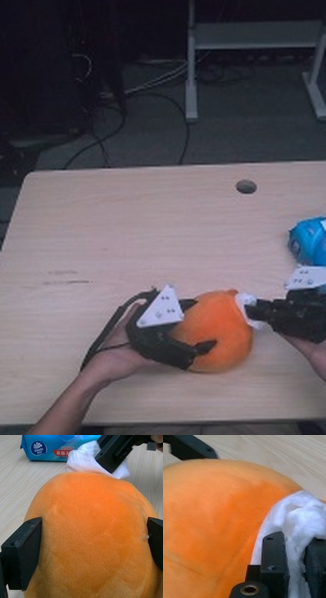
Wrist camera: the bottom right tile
closer to camera (the crumpled white wipe seen at (302, 520) vs the plush toy seen at (195, 535)): The crumpled white wipe
closer to camera (the spot at (279, 517) vs the spot at (203, 492)): The spot at (279, 517)
closer to camera (the spot at (313, 551) vs the spot at (179, 590)): The spot at (313, 551)
depth to the spot at (186, 593): 10.1cm
measured depth of the spot at (255, 498): 11.3cm
the crumpled white wipe seen at (302, 520)–the plush toy seen at (195, 535) distance: 5.7cm
estimated 3D distance, the spot at (255, 498) to the spot at (185, 595): 5.3cm
